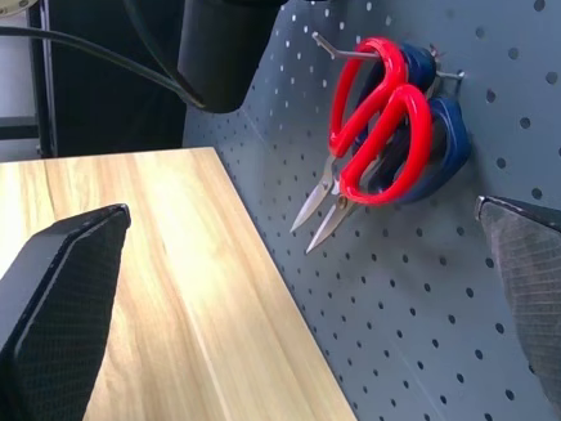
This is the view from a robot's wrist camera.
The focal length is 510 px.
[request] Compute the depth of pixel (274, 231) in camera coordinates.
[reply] 51.2 cm.
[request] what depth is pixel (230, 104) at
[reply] 41.0 cm.
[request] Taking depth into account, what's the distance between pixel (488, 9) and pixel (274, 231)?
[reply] 31.1 cm.
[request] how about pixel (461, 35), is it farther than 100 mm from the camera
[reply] Yes.
